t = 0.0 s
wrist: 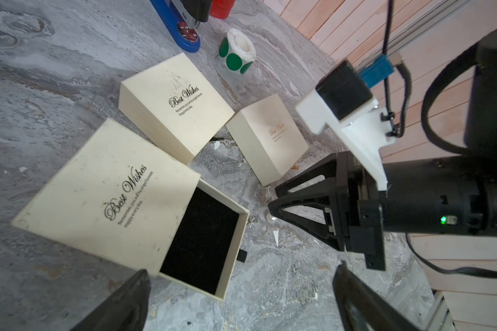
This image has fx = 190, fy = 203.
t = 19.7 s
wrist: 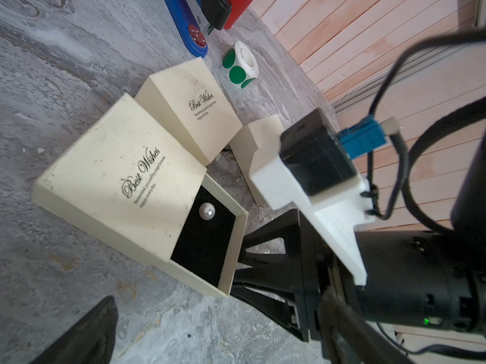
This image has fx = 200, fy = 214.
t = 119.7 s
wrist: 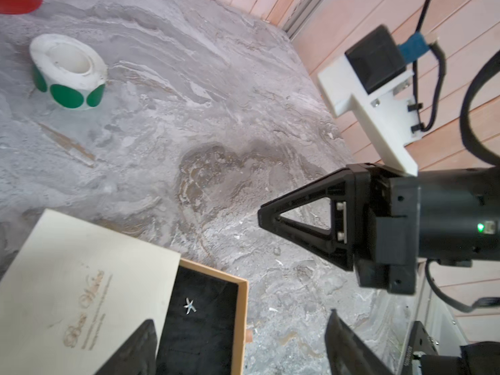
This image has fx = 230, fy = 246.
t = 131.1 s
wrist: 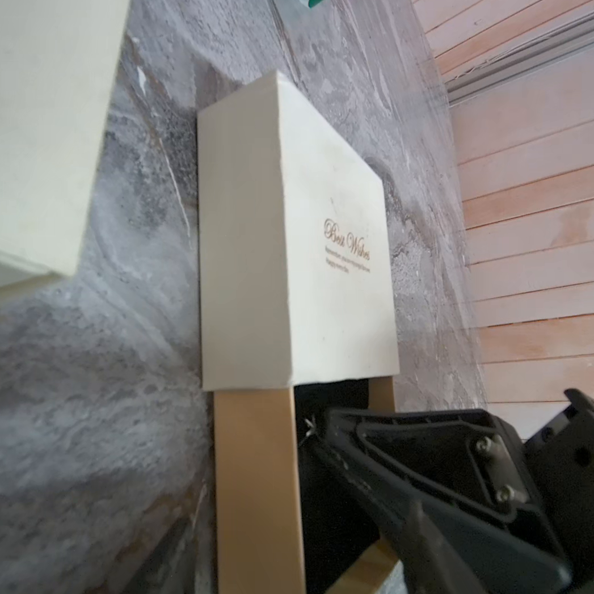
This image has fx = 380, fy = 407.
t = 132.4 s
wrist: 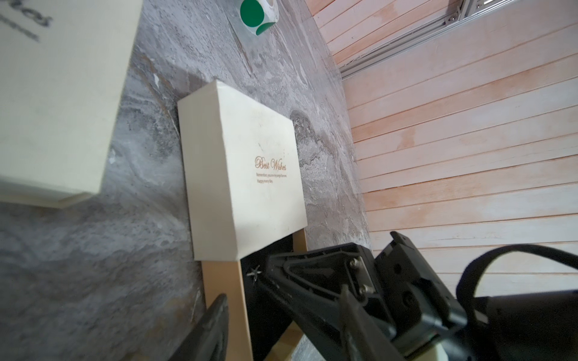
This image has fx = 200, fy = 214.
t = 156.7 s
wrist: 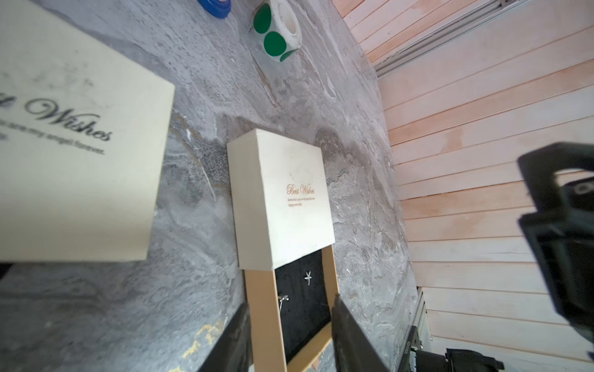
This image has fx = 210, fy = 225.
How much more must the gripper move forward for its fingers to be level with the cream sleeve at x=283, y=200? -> For the fingertips to be even with the cream sleeve at x=283, y=200, the arm must advance 0.071 metres.
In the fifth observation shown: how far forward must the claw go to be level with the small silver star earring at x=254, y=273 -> Projected onto the approach axis, the distance from the fingertips to the small silver star earring at x=254, y=273 comes to 0.032 metres.
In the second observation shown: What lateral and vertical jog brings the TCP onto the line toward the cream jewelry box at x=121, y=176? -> For a straight-on approach to the cream jewelry box at x=121, y=176, shift the end effector 0.057 metres to the left and 0.038 metres up.
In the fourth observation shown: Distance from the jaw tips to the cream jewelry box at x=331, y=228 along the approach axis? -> The remaining forward travel before the fingers are even with the cream jewelry box at x=331, y=228 is 0.070 metres.
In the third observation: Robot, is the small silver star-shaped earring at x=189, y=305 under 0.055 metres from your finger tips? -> No
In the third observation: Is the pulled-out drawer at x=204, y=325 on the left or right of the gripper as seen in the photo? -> Relative to the gripper, the pulled-out drawer at x=204, y=325 is on the left.
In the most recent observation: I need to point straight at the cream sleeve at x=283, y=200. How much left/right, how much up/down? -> The planar move that aligns the end effector with the cream sleeve at x=283, y=200 is 0.006 metres to the left and 0.012 metres up.
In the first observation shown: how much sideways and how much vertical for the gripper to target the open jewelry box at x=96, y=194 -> The alignment correction needed for the open jewelry box at x=96, y=194 in the gripper's frame is 0.090 metres to the left and 0.023 metres up.
